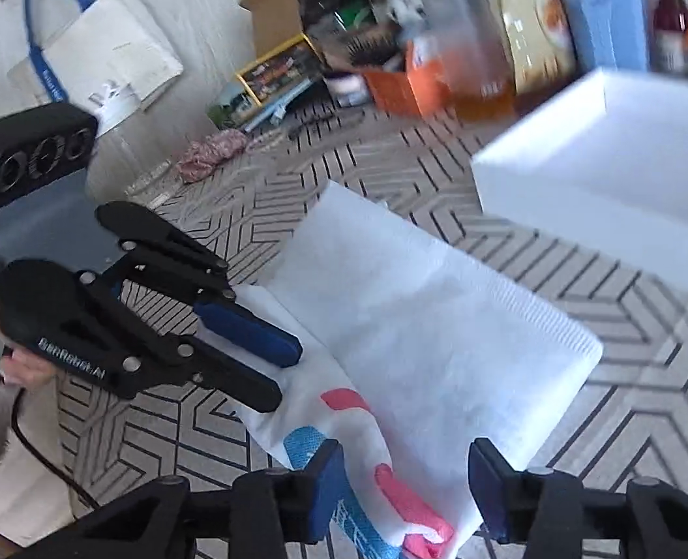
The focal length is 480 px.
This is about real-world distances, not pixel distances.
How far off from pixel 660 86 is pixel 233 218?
0.404 m

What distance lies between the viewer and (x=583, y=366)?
183mm

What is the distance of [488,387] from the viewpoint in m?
0.194

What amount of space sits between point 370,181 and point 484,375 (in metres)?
0.253

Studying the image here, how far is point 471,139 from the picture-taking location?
1.321 feet

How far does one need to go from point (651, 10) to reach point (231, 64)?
931 millimetres

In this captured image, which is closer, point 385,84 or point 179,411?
point 179,411

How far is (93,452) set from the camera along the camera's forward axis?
11.89 inches

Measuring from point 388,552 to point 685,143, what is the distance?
0.345 meters

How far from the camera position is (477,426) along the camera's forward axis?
0.610ft

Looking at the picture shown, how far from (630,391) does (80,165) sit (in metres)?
0.305

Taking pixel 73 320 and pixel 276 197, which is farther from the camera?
pixel 276 197

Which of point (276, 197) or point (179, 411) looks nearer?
point (179, 411)

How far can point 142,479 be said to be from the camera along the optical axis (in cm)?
26.5

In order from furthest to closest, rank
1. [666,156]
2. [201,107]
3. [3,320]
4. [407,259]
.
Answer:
[201,107]
[666,156]
[407,259]
[3,320]

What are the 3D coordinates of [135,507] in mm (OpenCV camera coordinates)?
(-39, 40, 76)

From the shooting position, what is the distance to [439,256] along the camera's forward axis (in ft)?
0.783

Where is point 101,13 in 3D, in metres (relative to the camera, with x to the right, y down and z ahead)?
(-0.500, -0.544, 0.787)

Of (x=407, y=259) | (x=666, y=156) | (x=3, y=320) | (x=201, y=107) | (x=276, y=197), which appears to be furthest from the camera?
(x=201, y=107)

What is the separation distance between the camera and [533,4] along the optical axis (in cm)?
34.9

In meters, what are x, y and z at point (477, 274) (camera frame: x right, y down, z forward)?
(0.063, -0.003, 0.225)

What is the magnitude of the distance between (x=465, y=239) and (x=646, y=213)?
0.123m

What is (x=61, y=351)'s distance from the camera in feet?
0.592
